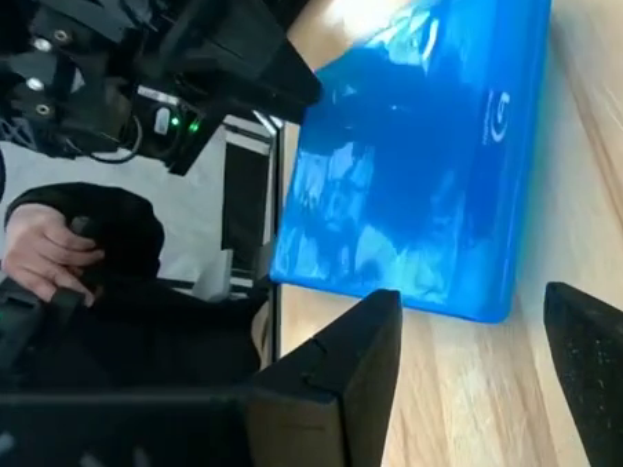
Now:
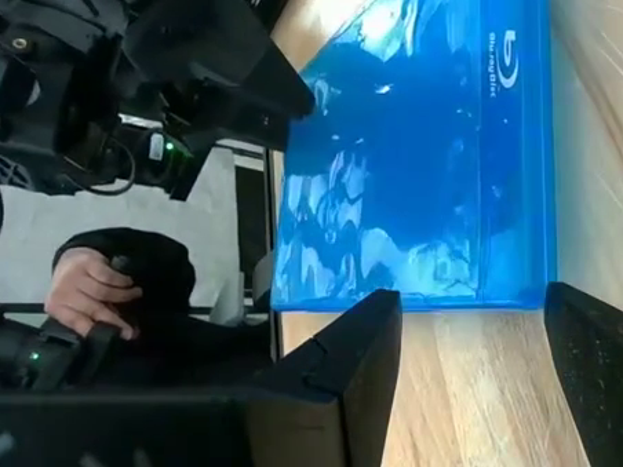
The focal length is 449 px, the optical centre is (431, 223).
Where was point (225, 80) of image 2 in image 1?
moved
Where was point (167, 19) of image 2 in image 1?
moved
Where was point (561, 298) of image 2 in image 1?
on the gripper
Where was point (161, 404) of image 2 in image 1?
on the gripper
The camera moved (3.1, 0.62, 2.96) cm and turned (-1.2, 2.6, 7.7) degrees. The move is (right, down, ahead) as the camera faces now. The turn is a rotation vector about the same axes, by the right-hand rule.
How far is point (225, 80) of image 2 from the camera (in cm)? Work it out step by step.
Match in image 1: it moved, so can't triangulate
Depth ≈ 20.2 cm
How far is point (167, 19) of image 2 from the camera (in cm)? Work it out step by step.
Match in image 1: it moved, so can't triangulate
Depth ≈ 19.1 cm
